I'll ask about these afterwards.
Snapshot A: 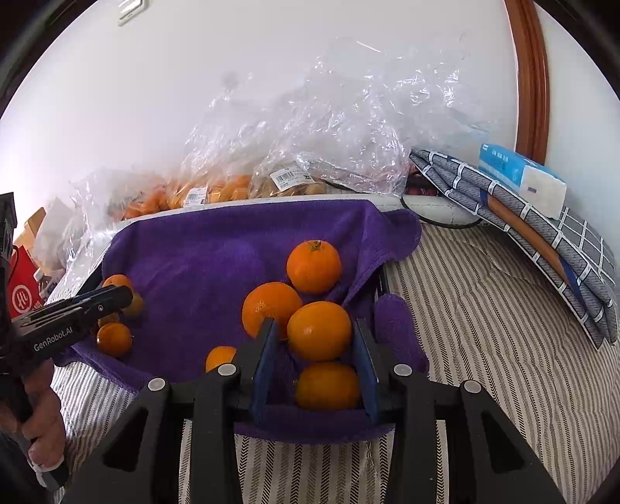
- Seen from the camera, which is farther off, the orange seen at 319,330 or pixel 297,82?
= pixel 297,82
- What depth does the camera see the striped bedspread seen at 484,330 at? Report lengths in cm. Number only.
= 14.4
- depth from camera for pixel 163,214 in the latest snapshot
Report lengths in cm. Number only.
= 28.7
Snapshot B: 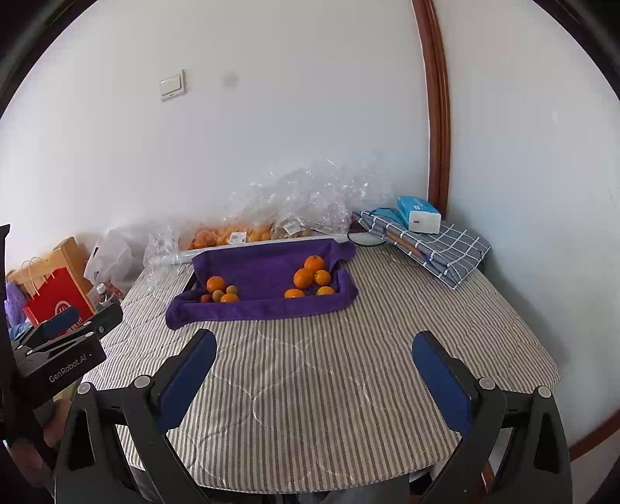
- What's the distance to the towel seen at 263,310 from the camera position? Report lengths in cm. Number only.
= 40.5
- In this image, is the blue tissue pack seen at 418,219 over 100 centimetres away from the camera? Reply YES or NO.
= NO.
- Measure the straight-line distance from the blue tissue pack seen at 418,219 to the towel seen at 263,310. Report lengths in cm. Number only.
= 42.2
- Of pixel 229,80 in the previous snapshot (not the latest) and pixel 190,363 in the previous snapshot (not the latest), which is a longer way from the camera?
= pixel 229,80 in the previous snapshot (not the latest)
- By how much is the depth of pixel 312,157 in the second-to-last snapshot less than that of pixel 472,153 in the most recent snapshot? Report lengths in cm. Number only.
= 23.2
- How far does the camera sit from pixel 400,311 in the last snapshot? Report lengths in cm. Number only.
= 40.1
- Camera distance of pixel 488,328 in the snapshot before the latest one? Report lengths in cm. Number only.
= 14.4
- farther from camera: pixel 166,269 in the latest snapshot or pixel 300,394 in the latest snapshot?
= pixel 166,269 in the latest snapshot
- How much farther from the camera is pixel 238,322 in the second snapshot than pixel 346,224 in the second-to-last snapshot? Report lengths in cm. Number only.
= 18.4
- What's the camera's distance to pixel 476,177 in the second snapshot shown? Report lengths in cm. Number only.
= 52.5
